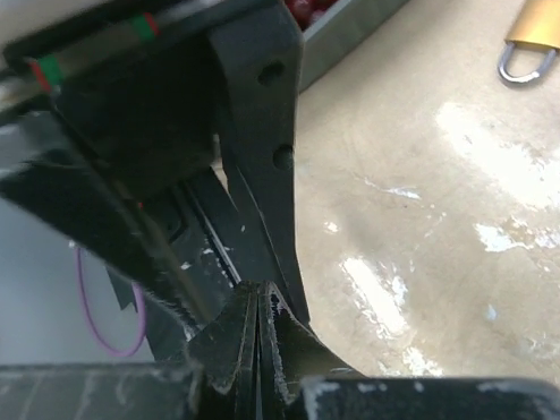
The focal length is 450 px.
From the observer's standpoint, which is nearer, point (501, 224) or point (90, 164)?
point (90, 164)

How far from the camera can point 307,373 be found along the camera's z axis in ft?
0.245

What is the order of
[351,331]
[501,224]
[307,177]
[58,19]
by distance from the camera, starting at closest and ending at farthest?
[58,19]
[501,224]
[351,331]
[307,177]

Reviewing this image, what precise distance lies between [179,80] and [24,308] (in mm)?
560

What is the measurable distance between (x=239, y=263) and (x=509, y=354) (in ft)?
0.727

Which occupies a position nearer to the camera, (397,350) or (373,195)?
(397,350)

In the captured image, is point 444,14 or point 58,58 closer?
point 58,58

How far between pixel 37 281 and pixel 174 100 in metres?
0.532

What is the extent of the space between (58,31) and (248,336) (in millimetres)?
78

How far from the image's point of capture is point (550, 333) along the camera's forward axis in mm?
259

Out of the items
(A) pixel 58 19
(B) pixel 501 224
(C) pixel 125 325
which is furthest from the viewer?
(C) pixel 125 325

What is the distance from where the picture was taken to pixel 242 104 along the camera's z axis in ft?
0.386

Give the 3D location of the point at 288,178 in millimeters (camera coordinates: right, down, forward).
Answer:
(3, -10, 144)

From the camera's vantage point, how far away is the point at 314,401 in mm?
31

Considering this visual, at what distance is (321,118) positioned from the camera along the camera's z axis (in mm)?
390

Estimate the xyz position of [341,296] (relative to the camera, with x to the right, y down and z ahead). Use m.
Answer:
(0.046, 0.065, 0.335)

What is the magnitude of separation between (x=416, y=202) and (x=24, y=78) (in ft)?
0.900

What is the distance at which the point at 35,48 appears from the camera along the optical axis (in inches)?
3.82

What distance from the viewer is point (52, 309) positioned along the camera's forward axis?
0.522 m

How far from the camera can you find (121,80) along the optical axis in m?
0.106

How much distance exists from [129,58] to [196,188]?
353 millimetres

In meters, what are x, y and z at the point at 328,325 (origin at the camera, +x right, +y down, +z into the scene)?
(0.036, 0.087, 0.335)

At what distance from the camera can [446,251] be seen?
11.95 inches
